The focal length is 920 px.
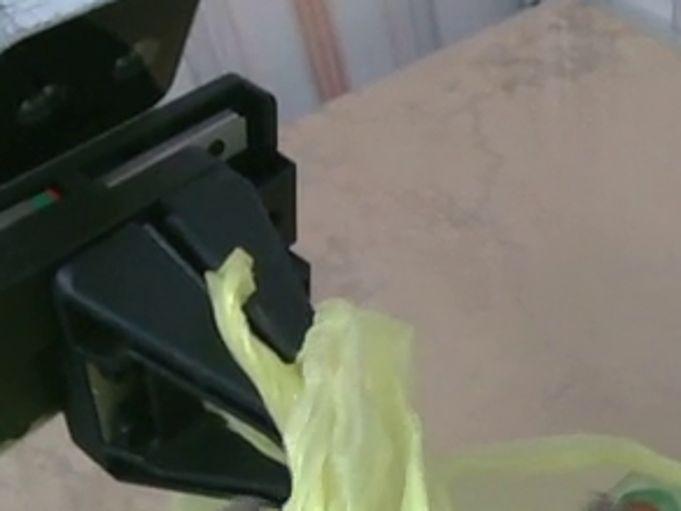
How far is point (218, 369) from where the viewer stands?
171 mm

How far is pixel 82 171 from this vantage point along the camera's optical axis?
0.639ft

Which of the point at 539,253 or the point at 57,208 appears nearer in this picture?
the point at 57,208

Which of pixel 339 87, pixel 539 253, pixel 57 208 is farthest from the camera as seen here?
pixel 339 87

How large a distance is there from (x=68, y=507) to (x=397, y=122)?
0.386 metres

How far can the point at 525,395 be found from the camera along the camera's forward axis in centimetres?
52.9

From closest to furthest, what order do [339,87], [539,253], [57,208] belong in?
1. [57,208]
2. [539,253]
3. [339,87]

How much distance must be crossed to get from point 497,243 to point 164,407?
449 millimetres

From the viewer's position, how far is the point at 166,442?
207mm

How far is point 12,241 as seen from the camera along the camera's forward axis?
0.180 m

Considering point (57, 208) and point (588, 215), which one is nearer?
point (57, 208)

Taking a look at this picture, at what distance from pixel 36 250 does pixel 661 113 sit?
60.5 centimetres

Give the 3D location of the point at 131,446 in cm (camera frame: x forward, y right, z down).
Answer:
(20.7, -4.5, 4.2)

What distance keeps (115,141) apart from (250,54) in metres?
0.635

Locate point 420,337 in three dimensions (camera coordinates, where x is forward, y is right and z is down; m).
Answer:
(0.578, 0.051, 0.051)

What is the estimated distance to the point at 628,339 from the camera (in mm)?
542

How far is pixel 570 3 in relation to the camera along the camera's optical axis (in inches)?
32.85

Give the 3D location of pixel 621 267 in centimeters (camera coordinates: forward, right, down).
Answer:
(58.4, 18.3, 0.8)

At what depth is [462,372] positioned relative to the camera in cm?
55.2

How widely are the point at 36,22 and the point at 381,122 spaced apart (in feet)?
2.079

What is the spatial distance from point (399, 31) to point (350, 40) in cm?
5.3

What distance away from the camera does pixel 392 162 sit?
71.4cm
